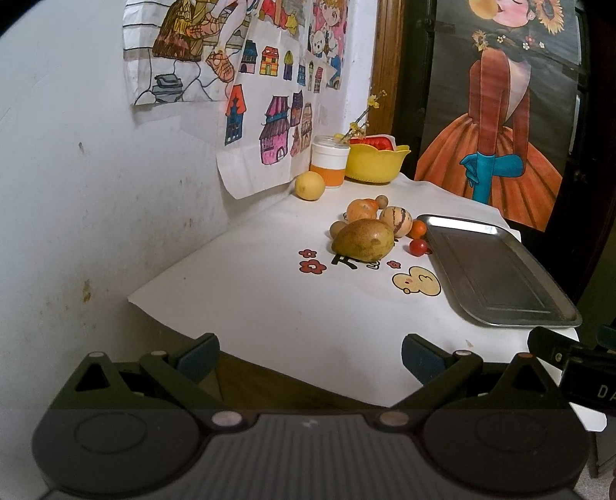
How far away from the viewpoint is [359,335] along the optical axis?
0.242 metres

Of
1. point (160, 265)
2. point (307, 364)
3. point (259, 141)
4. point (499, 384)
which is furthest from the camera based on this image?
point (259, 141)

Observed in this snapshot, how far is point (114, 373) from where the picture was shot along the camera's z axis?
69mm

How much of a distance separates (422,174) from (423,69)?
0.414 m

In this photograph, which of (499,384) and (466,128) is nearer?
(499,384)

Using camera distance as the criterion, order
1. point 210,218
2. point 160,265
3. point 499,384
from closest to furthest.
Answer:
point 499,384 < point 160,265 < point 210,218

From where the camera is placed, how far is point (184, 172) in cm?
28.3

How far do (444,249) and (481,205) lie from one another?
0.418 meters

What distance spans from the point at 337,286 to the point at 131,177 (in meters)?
0.236

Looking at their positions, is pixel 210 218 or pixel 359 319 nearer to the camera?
pixel 359 319

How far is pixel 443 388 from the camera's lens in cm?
7.2

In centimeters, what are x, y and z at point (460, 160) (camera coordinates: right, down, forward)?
(55.7, -39.3, 90.2)

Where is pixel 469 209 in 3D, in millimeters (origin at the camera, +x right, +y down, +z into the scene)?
(400, -142, 630)

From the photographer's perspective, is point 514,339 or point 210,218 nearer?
point 514,339

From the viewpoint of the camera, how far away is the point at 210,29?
221mm

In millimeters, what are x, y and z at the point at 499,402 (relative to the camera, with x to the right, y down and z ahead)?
(50, 36, 57)

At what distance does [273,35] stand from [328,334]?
0.413 m

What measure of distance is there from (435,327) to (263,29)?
43.6 centimetres

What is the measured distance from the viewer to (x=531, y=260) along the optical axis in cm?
38.3

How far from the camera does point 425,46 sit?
73.9cm

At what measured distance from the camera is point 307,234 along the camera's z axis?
0.407 m

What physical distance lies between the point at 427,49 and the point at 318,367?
109.3cm

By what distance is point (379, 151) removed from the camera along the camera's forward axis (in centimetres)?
60.0
